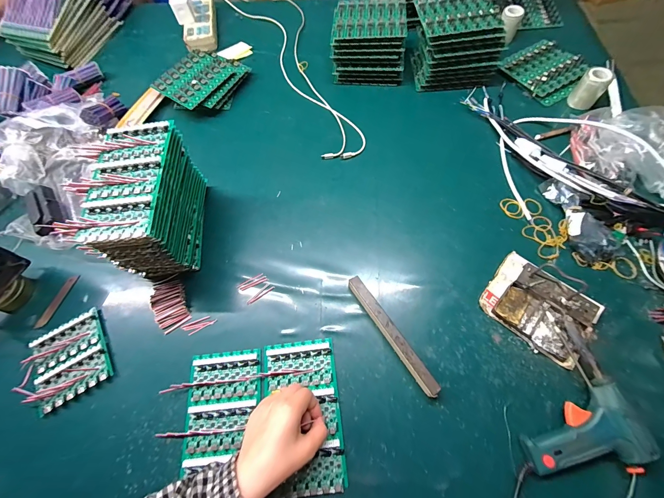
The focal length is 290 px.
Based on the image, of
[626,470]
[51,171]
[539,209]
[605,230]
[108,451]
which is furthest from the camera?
[51,171]

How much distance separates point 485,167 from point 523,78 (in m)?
0.25

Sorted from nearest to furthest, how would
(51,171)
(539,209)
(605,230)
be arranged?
(605,230)
(539,209)
(51,171)

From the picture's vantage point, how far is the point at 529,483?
1.147 feet

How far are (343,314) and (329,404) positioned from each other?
0.431ft

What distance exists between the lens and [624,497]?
13.41 inches

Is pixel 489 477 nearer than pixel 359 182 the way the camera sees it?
Yes

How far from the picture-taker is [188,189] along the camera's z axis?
0.49 m

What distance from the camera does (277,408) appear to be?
13.86 inches

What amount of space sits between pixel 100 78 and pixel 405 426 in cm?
99.2

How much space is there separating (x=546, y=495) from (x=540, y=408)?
0.317ft

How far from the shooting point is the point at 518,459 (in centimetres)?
36.6

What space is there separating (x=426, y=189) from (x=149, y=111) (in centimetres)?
64.2

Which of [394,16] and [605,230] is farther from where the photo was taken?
[394,16]

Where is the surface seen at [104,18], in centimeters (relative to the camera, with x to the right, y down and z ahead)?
(-59.5, -60.1, 75.8)

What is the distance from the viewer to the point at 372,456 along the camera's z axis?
38.5 cm

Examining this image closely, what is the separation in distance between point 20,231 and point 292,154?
0.53m

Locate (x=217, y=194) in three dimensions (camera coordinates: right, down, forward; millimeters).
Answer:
(-226, -108, 572)

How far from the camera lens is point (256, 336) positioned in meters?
0.47

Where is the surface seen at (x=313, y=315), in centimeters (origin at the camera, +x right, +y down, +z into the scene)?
(-3.0, 10.9, 47.2)

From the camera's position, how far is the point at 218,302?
0.49m

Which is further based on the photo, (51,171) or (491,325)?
(51,171)

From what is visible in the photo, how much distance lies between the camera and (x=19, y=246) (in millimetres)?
554
